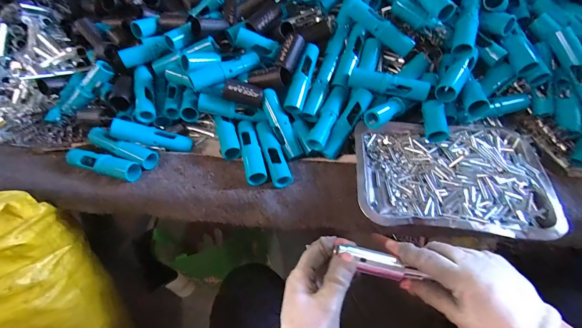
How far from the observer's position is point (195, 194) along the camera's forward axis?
0.416 metres

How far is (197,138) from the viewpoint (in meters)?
0.521

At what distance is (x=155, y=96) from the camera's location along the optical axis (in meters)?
0.495

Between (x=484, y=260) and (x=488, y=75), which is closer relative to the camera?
(x=484, y=260)

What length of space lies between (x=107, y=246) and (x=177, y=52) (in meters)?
0.598

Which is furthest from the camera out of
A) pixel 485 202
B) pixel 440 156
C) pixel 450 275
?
pixel 440 156

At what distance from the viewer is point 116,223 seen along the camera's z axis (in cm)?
79.2

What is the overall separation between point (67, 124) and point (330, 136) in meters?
0.471

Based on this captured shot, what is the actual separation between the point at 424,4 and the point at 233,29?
322 mm

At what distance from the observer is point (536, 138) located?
463 millimetres

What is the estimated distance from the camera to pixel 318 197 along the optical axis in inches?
16.31

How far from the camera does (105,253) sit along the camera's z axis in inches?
30.48

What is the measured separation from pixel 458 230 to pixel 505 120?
0.882 feet

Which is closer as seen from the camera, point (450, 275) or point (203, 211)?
point (450, 275)

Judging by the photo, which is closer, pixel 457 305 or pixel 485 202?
pixel 457 305

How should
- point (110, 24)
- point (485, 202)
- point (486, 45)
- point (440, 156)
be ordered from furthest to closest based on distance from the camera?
point (110, 24) → point (486, 45) → point (440, 156) → point (485, 202)

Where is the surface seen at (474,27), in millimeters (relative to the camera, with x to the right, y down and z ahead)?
(285, -211, 434)

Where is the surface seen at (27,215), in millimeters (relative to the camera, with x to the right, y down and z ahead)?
(-374, 72, 398)

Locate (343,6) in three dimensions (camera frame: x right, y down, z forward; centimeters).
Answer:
(9.2, -27.6, 49.3)

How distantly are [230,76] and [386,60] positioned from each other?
27.5 cm

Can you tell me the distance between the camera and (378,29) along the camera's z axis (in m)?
0.464

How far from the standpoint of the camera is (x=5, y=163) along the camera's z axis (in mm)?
477

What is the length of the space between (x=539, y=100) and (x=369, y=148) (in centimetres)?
30.0
